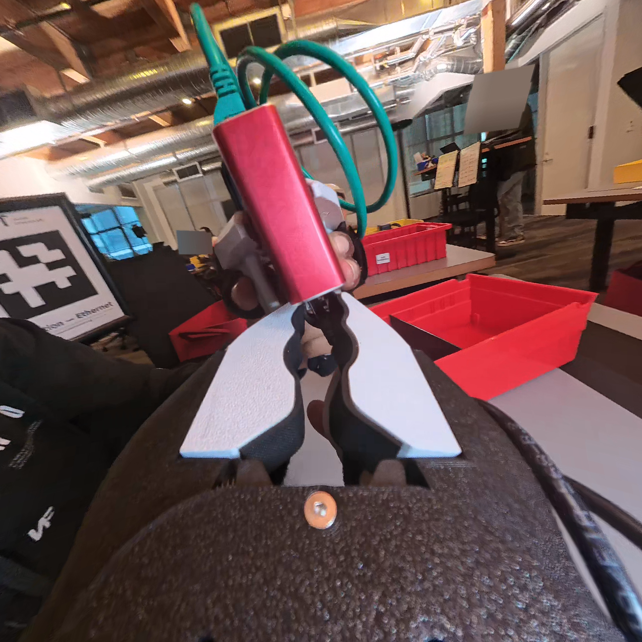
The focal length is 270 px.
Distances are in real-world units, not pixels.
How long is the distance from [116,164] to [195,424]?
6.697 meters

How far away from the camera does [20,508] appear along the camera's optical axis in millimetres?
237

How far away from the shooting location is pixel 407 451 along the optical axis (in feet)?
0.208

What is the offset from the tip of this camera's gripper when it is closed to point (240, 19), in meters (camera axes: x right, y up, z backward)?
(-0.777, 2.920, -2.473)

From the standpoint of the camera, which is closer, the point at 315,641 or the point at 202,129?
the point at 315,641

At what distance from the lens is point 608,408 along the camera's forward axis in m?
0.310

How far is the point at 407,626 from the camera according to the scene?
3.8cm

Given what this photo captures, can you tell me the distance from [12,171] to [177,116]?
2.517 metres

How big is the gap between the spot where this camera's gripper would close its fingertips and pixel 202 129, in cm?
602.3

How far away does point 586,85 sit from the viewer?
364.8cm

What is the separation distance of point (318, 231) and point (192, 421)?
0.233 feet

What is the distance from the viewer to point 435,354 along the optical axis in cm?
40.3

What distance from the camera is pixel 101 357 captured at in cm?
37.5

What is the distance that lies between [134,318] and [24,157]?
5582 mm

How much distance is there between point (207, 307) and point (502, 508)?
4.027ft

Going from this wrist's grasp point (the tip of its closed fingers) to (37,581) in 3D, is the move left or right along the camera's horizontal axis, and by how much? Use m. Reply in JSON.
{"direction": "left", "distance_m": 0.234}

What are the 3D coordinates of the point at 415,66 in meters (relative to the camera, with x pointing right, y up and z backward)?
(1.508, 4.080, -4.316)

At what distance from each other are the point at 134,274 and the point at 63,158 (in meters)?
5.705

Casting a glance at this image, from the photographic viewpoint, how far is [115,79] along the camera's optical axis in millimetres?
2841

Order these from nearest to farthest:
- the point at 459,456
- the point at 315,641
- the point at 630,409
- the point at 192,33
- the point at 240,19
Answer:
the point at 315,641
the point at 459,456
the point at 630,409
the point at 240,19
the point at 192,33

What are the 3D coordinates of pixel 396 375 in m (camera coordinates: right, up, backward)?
(0.024, -0.017, -0.084)

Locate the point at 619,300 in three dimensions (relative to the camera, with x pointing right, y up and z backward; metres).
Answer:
(1.798, 0.122, -1.623)

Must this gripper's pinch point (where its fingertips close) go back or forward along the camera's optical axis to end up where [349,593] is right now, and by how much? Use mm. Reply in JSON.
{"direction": "back", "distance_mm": 104}

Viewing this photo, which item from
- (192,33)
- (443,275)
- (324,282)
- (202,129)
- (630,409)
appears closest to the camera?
(324,282)

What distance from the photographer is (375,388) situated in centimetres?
7.9

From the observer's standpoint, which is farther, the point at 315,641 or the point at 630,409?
the point at 630,409

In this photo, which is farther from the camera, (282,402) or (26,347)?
(26,347)
